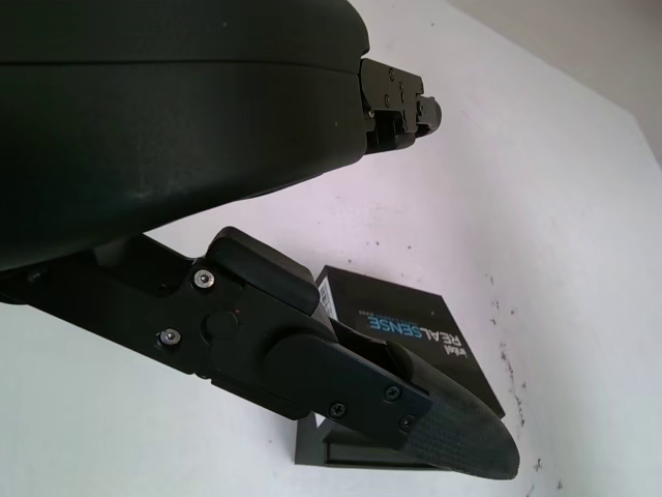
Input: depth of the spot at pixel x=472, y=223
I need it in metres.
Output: About 0.383 metres
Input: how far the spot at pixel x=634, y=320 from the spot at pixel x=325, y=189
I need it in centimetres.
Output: About 38.6 centimetres
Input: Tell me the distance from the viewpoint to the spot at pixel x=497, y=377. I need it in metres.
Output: About 0.322 metres
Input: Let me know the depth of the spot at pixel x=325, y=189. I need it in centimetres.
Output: About 31.4 centimetres
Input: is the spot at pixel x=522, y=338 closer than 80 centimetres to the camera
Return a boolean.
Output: True
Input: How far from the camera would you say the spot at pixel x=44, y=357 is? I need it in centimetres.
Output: About 19.3 centimetres
